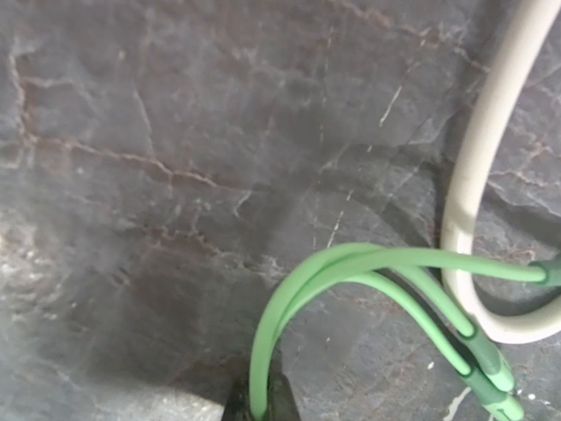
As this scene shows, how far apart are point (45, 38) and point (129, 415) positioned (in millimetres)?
82

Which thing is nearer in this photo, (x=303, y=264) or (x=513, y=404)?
(x=303, y=264)

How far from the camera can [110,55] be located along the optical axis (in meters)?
0.07

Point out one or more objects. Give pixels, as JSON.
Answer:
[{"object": "green cable", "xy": [308, 273]}]

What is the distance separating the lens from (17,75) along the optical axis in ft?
0.20

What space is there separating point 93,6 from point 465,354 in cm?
12.9

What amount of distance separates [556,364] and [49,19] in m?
0.18

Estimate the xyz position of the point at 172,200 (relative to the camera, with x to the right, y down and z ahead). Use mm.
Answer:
(-23, -2, 78)

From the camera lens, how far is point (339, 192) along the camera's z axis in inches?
3.51

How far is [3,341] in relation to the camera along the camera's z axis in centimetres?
7.6

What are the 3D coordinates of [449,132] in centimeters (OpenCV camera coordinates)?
(4.1, -1.8, 9.3)

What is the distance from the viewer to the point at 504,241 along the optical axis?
0.362 ft

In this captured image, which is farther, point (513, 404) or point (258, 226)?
point (513, 404)

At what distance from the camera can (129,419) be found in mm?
91

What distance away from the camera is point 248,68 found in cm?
7.4

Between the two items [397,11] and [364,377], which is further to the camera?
[364,377]

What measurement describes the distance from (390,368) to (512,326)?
0.04 meters

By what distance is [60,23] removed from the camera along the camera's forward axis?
0.06 metres
